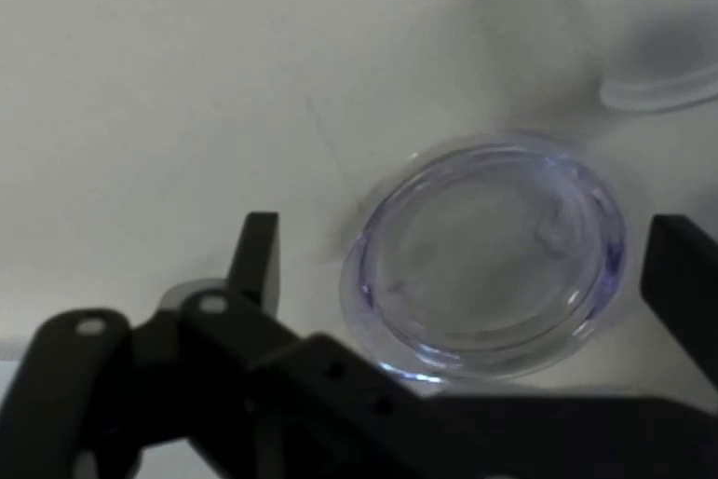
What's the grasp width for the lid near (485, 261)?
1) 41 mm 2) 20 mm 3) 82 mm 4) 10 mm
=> 3
